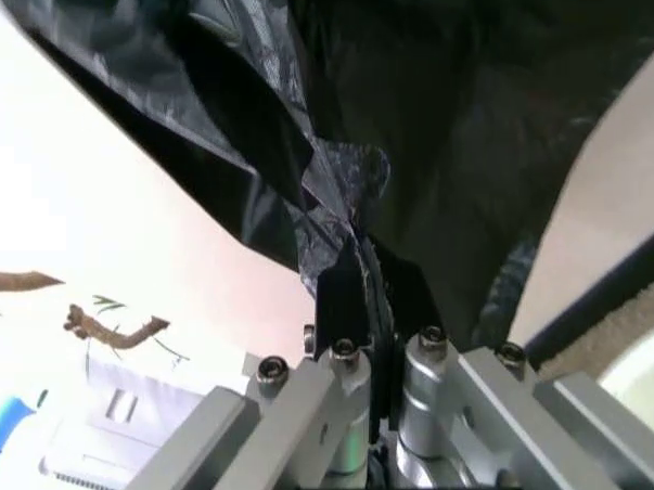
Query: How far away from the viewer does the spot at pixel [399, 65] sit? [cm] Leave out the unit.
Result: 24.6
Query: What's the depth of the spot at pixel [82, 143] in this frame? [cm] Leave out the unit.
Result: 47.9
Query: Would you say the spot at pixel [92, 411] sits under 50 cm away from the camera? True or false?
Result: false
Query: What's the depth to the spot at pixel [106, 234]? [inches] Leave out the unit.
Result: 22.7
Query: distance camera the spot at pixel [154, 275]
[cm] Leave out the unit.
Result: 62.2
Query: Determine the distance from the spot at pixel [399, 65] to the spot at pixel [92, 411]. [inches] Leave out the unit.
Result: 51.8
